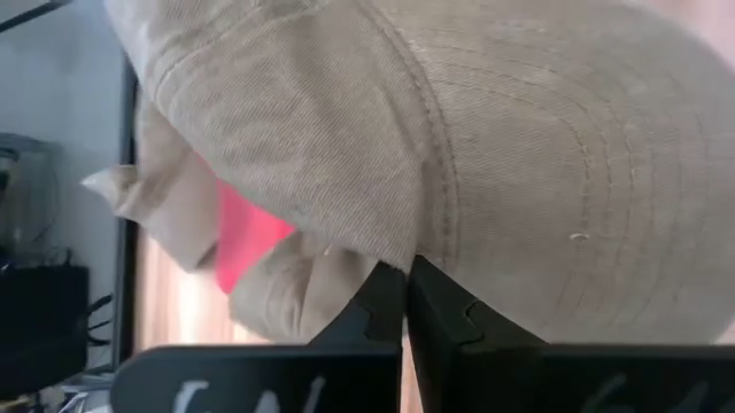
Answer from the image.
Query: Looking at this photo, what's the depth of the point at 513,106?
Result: 13.0 cm.
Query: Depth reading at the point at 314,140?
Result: 11.2 cm.
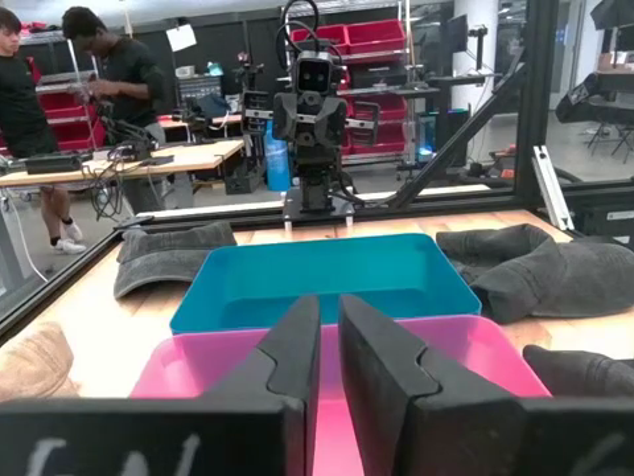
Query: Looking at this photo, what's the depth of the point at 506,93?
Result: 74.0 cm.
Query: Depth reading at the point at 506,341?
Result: 31.7 cm.
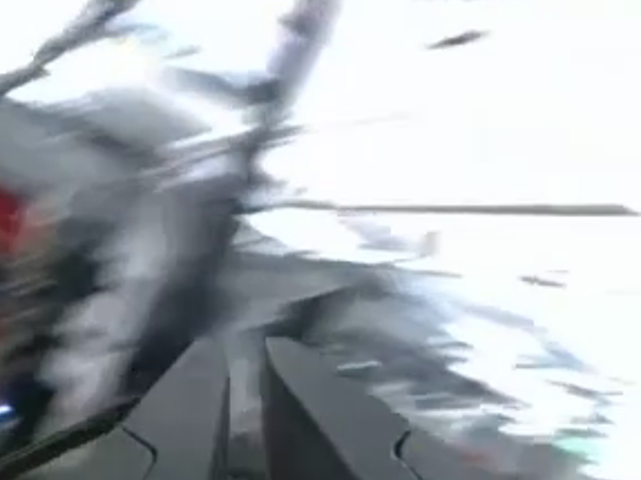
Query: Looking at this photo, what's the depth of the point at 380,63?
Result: 283.6 cm.
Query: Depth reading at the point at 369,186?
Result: 303.3 cm.
